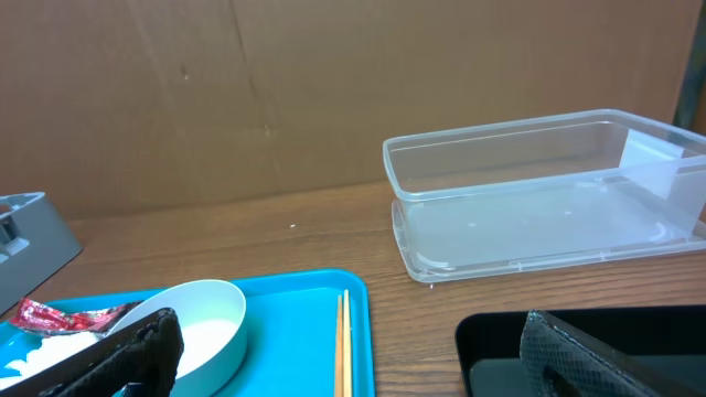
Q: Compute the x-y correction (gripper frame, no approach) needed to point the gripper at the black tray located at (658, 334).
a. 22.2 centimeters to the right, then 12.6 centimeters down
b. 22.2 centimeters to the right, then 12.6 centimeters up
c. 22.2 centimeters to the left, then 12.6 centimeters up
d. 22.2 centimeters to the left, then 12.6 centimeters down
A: a
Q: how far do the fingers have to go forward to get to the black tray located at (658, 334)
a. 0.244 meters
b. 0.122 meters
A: b
